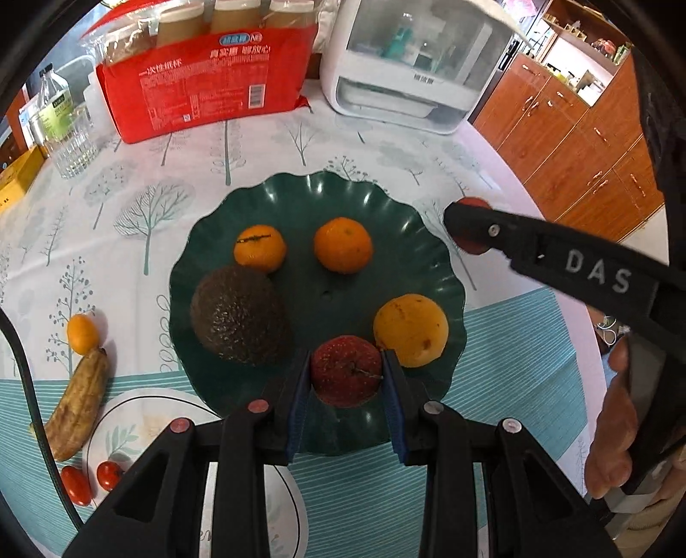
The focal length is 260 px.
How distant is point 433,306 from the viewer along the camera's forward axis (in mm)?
178

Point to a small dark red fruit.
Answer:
(344, 370)

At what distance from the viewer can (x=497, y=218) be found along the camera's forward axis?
0.095 meters

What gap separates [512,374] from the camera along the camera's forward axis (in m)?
0.229

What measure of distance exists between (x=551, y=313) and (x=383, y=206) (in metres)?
0.276

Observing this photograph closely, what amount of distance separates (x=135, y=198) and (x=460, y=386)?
390mm

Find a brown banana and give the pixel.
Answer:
[78,407]

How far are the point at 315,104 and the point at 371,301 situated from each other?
1.129 ft

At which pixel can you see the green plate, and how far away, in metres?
(274, 196), 0.226 metres

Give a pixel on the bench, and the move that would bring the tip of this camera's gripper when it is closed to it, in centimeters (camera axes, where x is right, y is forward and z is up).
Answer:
(128, 180), offset (-26.0, 9.1, 17.0)

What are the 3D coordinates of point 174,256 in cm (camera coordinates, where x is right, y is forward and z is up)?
(-15.1, 20.2, 3.1)

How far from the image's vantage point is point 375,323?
185mm

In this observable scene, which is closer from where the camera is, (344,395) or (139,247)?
(344,395)

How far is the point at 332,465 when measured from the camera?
0.165m

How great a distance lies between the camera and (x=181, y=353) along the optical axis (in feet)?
0.492

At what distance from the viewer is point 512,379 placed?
22.7 cm

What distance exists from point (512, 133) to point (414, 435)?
2070 millimetres

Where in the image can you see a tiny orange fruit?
(82, 335)

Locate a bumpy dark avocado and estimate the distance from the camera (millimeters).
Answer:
[238, 316], 143 millimeters

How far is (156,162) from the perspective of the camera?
0.787 ft

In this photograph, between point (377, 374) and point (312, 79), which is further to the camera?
point (312, 79)

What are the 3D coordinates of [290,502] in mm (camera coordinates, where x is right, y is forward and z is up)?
(-38, 145, -155)

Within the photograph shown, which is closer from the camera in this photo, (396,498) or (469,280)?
(396,498)
